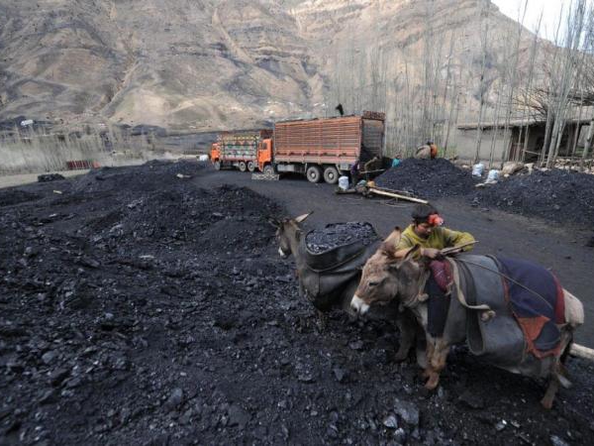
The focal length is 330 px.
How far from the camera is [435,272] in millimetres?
2768

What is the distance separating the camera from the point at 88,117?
154ft

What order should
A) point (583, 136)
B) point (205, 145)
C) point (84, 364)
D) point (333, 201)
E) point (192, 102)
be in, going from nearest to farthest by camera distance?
point (84, 364)
point (333, 201)
point (583, 136)
point (205, 145)
point (192, 102)

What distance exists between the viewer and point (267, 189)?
15.6m

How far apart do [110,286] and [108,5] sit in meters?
90.8

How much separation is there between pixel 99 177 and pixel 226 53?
6602 cm

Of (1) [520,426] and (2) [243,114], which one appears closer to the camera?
(1) [520,426]

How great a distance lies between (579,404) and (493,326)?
123 cm

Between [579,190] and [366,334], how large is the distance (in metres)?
9.78

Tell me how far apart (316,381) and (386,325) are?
4.54 ft

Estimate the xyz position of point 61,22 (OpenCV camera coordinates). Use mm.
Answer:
(-41832, -35741, 59674)

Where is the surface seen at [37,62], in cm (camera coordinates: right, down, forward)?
(-4161, -2565, 5379)

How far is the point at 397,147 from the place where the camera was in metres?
20.8

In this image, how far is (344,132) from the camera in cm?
1525

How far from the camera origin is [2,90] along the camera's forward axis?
49.0 meters

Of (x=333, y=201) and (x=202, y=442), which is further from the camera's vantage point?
(x=333, y=201)

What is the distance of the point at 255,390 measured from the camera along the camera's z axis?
2889mm

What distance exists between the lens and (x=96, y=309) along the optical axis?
141 inches

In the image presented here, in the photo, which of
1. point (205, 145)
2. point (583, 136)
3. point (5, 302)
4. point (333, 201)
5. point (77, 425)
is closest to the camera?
point (77, 425)

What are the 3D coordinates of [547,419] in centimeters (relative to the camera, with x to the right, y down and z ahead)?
(210, 164, 270)

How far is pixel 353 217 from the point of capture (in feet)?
34.0

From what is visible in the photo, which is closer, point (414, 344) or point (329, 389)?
point (329, 389)

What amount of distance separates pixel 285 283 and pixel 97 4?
89.6 m
